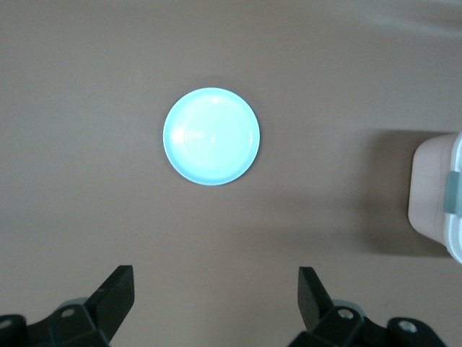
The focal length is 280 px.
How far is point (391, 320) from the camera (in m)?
0.10
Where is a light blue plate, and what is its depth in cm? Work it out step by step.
Pixel: (211, 128)
Edges: (211, 87), (211, 185)
Size in the image = 185 - 87 = 98 px
Physical size: about 18.7 cm
Distance = focal length * physical size / size in the image = 280 * 18.7 / 98 = 53.4 cm
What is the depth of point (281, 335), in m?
0.58
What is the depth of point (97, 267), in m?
0.57
